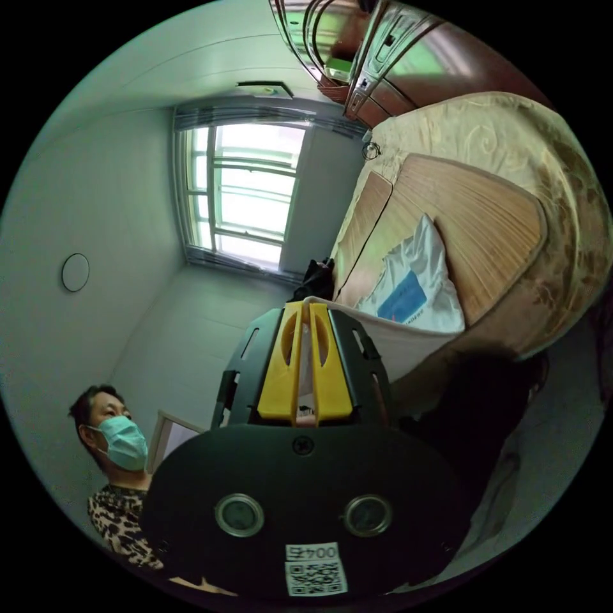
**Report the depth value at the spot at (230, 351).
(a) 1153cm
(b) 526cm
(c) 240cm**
c

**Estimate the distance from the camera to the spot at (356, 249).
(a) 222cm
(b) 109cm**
b

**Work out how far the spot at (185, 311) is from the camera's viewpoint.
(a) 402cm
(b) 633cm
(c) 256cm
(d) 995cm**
c

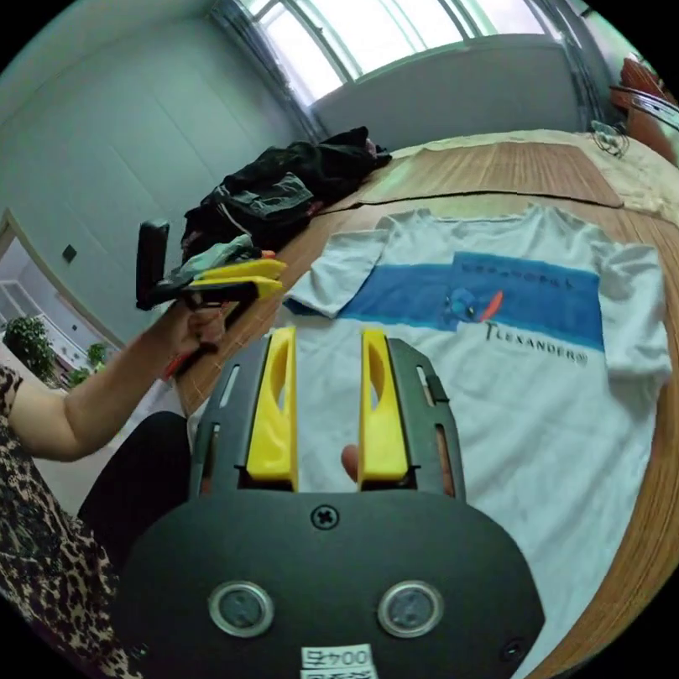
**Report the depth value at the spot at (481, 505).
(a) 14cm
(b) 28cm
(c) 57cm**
a

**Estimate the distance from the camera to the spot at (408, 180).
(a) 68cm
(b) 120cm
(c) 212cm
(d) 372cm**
a

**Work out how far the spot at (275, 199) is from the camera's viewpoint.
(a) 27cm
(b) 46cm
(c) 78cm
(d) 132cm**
c

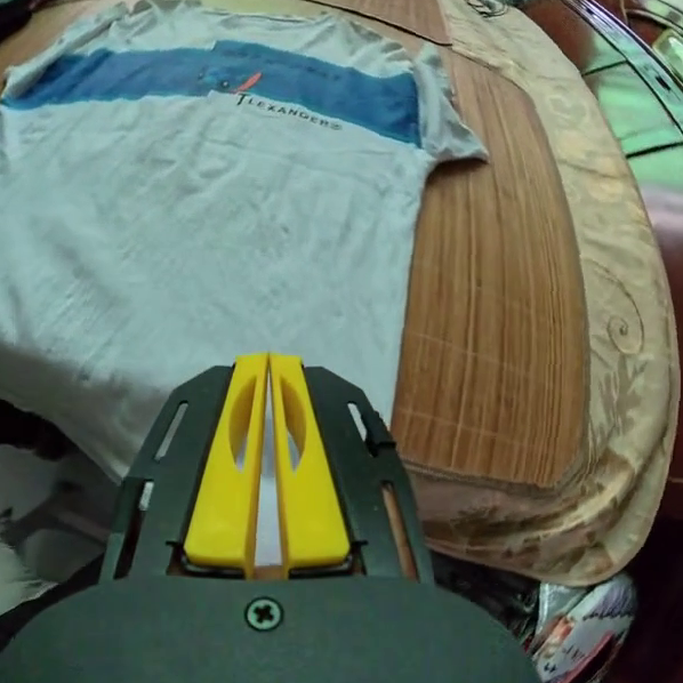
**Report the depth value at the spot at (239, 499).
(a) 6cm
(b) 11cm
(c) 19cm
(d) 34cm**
a

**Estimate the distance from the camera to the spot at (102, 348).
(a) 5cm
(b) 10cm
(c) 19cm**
c

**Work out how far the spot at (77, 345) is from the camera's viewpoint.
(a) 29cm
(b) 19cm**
b

